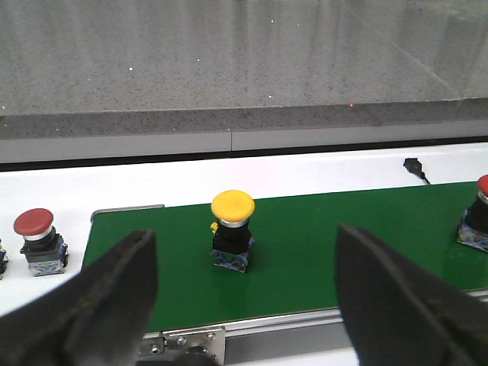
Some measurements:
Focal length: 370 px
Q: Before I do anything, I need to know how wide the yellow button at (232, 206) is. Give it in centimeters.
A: 3.8 cm.
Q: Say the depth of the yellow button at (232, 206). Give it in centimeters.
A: 33.0 cm.
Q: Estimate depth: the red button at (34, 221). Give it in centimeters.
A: 39.6 cm.
